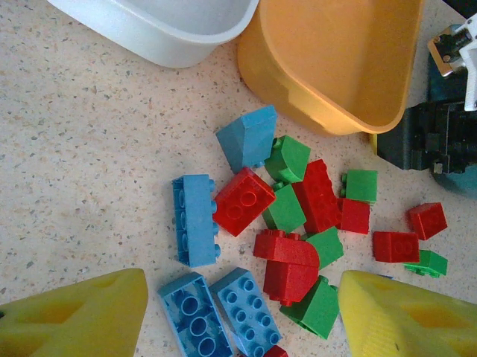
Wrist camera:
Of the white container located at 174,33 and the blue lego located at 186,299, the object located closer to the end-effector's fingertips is the blue lego.
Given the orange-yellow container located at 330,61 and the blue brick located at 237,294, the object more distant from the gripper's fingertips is the orange-yellow container.
